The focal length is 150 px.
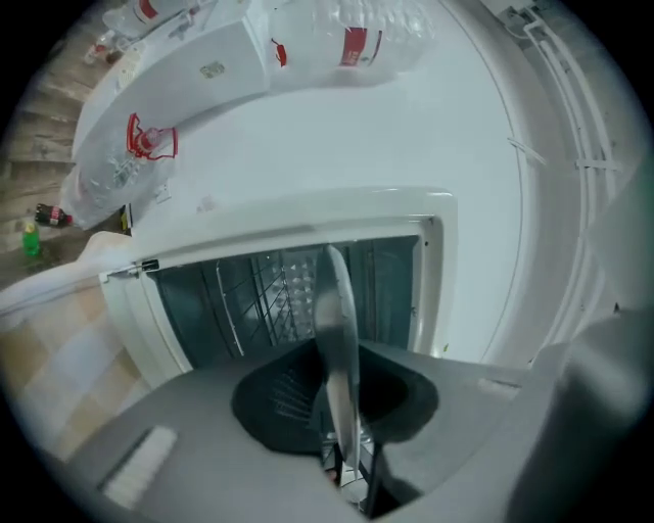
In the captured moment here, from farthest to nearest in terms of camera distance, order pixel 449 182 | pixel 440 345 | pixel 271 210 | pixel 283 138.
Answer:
pixel 449 182, pixel 283 138, pixel 440 345, pixel 271 210

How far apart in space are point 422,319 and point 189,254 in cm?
16.8

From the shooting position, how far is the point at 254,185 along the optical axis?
0.410 metres

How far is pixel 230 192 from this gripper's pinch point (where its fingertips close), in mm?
508

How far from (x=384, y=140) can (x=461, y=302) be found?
79.0 centimetres

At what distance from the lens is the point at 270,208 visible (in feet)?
0.232

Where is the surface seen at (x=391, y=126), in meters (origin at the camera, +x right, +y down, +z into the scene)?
(0.215, -0.463, 0.392)

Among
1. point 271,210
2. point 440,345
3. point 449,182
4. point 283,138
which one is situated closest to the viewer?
point 271,210

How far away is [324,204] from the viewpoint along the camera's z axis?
0.071 m

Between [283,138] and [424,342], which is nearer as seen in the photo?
[424,342]

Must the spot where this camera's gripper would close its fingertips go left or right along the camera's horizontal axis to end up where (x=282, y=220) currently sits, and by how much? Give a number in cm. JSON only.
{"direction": "left", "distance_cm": 3.0}

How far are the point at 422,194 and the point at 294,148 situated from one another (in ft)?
1.548

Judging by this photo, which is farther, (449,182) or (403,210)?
(449,182)

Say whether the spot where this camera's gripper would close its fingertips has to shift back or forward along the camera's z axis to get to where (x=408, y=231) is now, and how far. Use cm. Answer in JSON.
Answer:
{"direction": "back", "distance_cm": 2.9}

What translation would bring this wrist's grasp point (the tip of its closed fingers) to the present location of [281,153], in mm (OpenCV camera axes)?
(-146, -384, 284)

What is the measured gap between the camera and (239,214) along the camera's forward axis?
0.071 m

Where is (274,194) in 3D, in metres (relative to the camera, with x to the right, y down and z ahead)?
(-0.159, -0.206, 0.422)

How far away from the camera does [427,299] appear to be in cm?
9.4

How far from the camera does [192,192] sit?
0.387 m

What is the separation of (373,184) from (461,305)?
0.720 metres

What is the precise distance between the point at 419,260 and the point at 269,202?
9.6cm

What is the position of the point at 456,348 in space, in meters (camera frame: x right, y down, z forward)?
(0.782, 0.520, 0.702)

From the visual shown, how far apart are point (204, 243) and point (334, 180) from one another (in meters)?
0.439

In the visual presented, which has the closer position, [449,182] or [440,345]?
[440,345]

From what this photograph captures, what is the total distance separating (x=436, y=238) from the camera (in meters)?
0.080

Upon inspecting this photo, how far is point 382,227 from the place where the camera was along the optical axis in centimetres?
7.8

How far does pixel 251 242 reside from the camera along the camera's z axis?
7.8 centimetres
